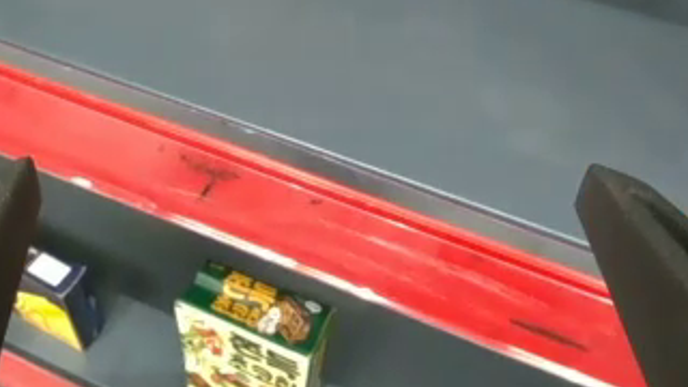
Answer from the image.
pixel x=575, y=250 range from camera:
26.1 cm
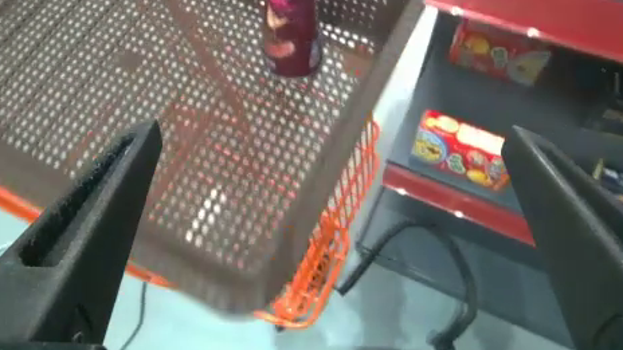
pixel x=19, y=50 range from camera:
45.2 cm
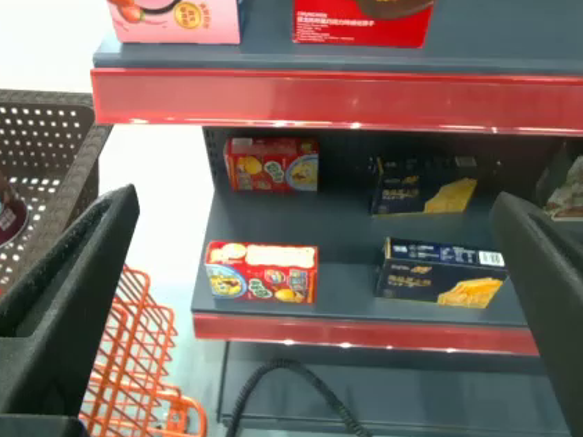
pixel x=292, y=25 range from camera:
32.6 cm
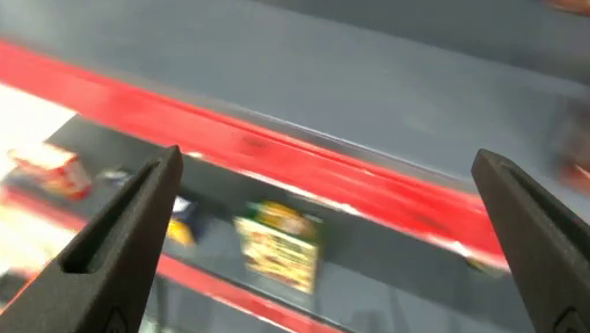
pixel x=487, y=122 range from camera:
28.8 cm
